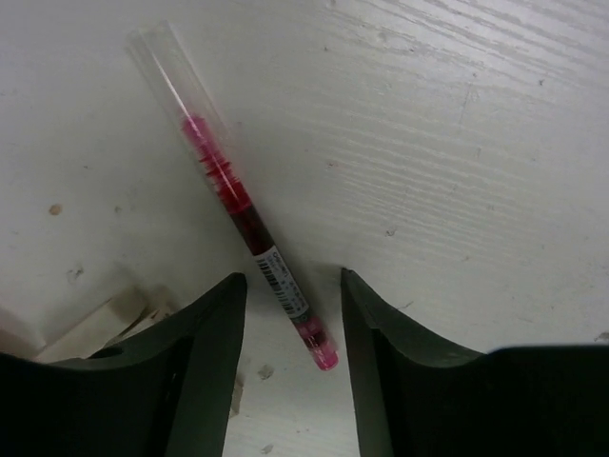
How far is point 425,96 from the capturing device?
12.6 cm

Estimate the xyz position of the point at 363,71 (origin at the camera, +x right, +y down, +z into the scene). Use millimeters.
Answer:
(19, -53, 124)

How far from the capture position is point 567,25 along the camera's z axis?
11.9cm

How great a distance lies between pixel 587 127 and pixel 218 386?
0.15 meters

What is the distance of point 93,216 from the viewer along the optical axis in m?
0.14

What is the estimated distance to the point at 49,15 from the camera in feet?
0.40

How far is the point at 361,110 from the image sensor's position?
12.8 centimetres

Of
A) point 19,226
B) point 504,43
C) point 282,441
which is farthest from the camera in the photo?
point 282,441

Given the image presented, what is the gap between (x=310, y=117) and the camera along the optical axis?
129 mm

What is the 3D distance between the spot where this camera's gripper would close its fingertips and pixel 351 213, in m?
0.04

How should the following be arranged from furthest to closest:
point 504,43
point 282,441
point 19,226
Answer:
point 282,441
point 19,226
point 504,43

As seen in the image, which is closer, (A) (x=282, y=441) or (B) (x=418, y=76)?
(B) (x=418, y=76)

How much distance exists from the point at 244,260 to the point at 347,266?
4.1cm

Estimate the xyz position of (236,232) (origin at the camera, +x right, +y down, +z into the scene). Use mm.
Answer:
(-27, 1, 144)

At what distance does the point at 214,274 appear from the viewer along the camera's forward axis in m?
0.15

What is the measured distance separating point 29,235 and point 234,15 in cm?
11.4

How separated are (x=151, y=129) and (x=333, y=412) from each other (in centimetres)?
14.2

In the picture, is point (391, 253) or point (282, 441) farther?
point (282, 441)

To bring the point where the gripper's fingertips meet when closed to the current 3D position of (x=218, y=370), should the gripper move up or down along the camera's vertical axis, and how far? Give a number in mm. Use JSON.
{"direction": "down", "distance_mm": 20}

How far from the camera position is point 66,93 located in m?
0.13

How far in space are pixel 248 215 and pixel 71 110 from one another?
71 millimetres

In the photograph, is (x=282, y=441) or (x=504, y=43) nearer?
(x=504, y=43)

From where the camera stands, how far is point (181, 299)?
0.503 ft

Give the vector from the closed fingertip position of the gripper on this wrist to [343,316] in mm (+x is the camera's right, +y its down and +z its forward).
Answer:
(20, 15, 2)

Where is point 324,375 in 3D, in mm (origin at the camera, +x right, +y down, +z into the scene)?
(8, 63, 165)

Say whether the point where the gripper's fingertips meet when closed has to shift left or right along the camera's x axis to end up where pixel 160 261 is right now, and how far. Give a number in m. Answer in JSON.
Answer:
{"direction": "left", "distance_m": 0.052}
